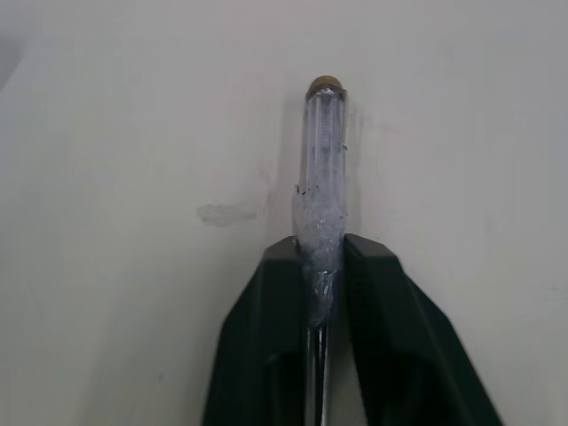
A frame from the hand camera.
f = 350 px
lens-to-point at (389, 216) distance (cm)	10
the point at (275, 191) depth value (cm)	11
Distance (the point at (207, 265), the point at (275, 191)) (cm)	3
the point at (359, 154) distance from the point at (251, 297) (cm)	7
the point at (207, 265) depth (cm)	10
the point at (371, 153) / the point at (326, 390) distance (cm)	7
